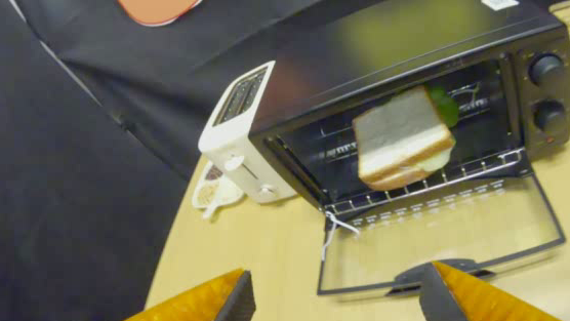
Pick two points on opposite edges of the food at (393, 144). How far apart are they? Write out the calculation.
Physical size: about 10.6 cm
Edges: (357, 164), (442, 120)
Size in pixels = sqrt((442 - 357)^2 + (164 - 120)^2) = 96 px
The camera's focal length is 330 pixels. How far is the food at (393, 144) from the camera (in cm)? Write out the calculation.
Distance from the camera = focal length * physical size / size in pixels = 330 * 10.6 / 96 = 36.4 cm
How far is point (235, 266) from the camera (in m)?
0.441
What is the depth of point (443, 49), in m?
0.286
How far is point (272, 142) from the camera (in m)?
0.344
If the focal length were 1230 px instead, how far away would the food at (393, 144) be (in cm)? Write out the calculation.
Distance from the camera = focal length * physical size / size in pixels = 1230 * 10.6 / 96 = 135.8 cm
